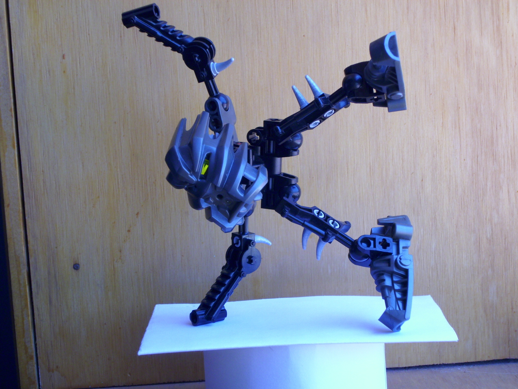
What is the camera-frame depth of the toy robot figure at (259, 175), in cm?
52.2
